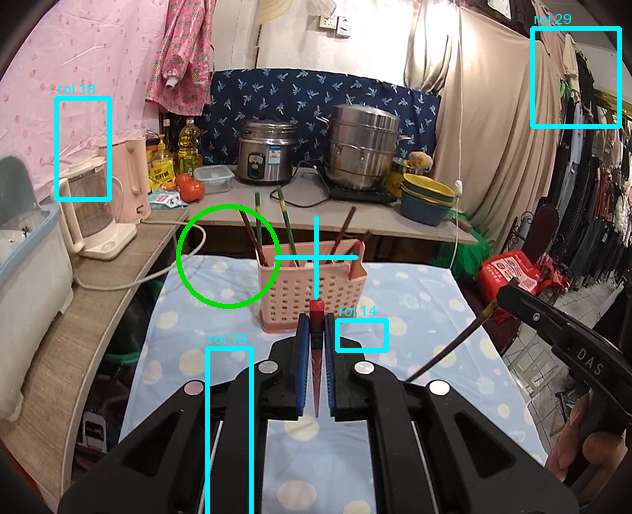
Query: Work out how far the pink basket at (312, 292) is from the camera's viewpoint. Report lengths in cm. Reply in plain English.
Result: I'd say 38.9 centimetres.
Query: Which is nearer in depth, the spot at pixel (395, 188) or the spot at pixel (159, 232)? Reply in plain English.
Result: Pretty sure it's the spot at pixel (159, 232).
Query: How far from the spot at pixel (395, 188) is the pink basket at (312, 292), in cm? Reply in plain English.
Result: Looks like 84.1 centimetres.
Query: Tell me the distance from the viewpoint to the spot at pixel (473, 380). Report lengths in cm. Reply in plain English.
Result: 34.7 centimetres.
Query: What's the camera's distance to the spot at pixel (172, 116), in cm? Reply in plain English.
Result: Close to 94.5 centimetres.
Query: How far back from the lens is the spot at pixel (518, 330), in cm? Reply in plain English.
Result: Maybe 87.0 centimetres.
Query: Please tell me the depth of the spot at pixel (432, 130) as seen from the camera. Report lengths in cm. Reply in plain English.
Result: I'd estimate 103.6 centimetres.
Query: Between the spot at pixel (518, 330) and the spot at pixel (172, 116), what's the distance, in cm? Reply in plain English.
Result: The distance is about 208.5 centimetres.
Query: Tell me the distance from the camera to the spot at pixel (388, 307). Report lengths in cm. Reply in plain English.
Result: The camera is 50.5 centimetres from the spot at pixel (388, 307).
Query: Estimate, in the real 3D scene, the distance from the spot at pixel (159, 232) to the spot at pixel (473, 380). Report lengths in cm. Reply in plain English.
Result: Roughly 79.0 centimetres.
